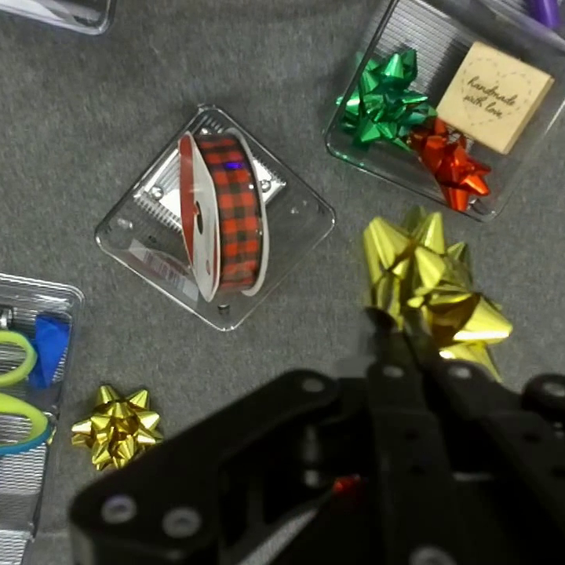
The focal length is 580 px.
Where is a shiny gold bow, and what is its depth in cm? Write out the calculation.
Location: (117, 432)
Opposite edges: (84, 445), (147, 402)
Apparent span = sqrt((147 - 84)^2 + (445 - 402)^2) = 76 px
Real span: about 6.0 cm
Distance from the camera = focal length * real span / apparent span = 580 * 6.0 / 76 = 45.8 cm
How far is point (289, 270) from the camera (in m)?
0.423
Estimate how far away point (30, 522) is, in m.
0.435
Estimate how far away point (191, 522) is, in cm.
8.6
